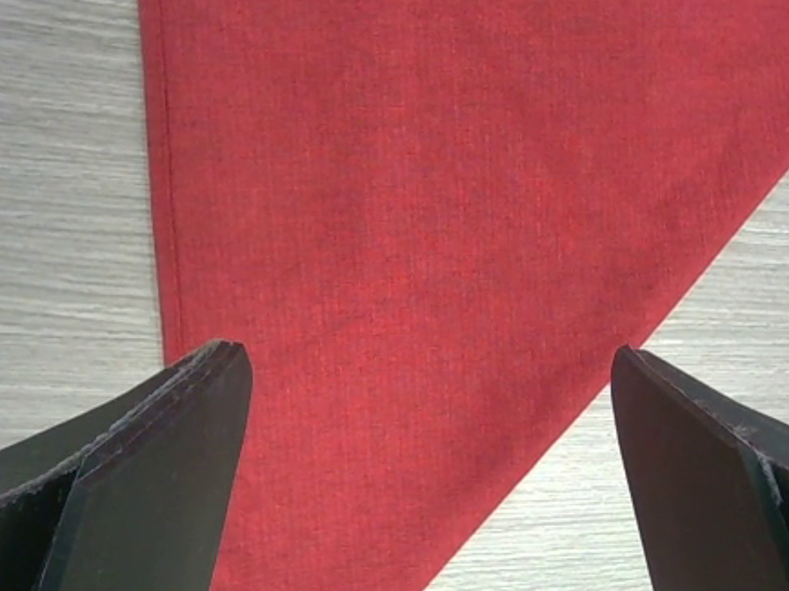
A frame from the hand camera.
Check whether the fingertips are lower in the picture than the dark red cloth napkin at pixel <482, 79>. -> Yes.
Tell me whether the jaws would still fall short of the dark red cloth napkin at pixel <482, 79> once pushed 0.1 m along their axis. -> Yes
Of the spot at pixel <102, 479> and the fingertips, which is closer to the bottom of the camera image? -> The spot at pixel <102, 479> is nearer the bottom of the camera image than the fingertips.
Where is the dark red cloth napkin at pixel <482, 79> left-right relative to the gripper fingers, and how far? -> 0.023 m right, more or less.
